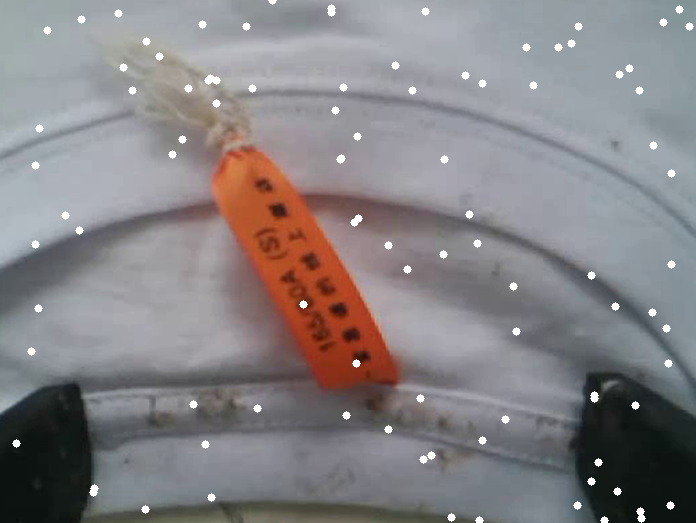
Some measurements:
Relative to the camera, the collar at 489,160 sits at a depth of 11.3 cm.
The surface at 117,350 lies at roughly 11.4 cm from the camera.
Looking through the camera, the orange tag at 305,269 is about 10.2 cm away.
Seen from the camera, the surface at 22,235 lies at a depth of 10.8 cm.
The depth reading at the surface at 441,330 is 11.7 cm.
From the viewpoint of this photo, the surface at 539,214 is 11.4 cm away.
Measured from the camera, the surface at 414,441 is 11.9 cm away.
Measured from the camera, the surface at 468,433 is 11.9 cm away.
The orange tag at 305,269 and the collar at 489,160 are 3.7 cm apart.
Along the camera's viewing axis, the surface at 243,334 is 11.3 cm out.
